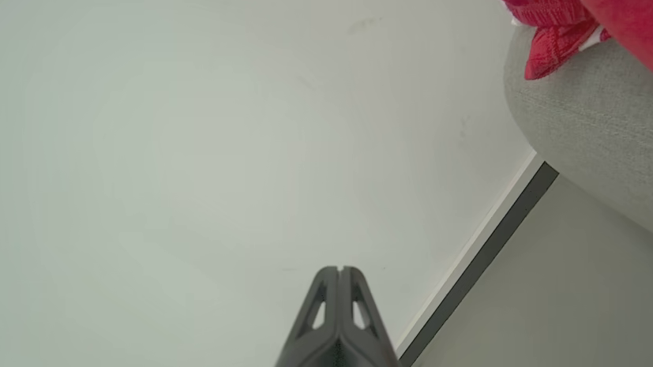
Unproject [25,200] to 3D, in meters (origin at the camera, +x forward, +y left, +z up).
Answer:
(0.655, 0.502, -0.028)

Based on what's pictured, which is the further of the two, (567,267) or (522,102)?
(567,267)

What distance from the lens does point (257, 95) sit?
61.8 cm

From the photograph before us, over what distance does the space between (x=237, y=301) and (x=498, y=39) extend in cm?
64.1

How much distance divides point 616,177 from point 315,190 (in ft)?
1.551

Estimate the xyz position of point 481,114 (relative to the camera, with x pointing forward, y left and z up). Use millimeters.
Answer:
(644, -251, 112)

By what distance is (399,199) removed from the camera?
2.254ft

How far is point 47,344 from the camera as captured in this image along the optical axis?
29.98 inches

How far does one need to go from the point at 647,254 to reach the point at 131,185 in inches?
30.70

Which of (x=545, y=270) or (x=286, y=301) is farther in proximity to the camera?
(x=286, y=301)

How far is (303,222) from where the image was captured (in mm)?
693

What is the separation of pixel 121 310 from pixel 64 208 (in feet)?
0.732

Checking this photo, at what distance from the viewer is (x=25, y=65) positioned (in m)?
0.588

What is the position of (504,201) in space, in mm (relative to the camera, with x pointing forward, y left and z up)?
(695, -326, -32)

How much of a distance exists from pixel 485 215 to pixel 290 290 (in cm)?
40.2

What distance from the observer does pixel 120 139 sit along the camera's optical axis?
0.631 metres

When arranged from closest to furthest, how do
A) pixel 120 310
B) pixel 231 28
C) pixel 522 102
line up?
pixel 522 102 < pixel 231 28 < pixel 120 310

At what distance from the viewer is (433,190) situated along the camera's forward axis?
0.685 metres

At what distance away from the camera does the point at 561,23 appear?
0.804ft

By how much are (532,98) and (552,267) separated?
0.410 m

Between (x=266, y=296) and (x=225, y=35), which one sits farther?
(x=266, y=296)

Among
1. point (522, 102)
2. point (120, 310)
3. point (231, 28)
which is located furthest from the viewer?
point (120, 310)

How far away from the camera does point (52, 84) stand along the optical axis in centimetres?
59.8
